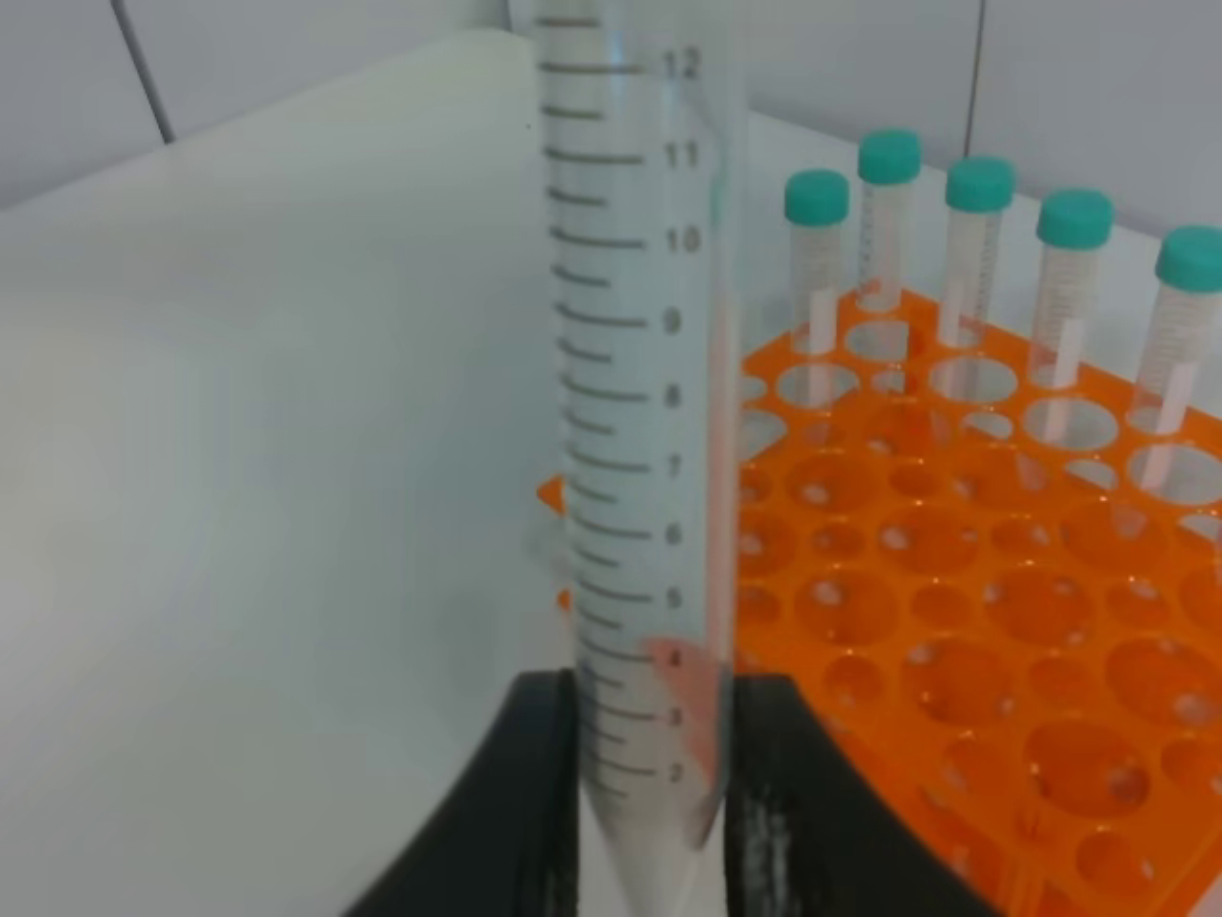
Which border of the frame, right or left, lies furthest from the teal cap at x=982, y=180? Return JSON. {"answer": "left"}
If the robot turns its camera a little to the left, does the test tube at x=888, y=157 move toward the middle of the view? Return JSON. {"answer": "no"}
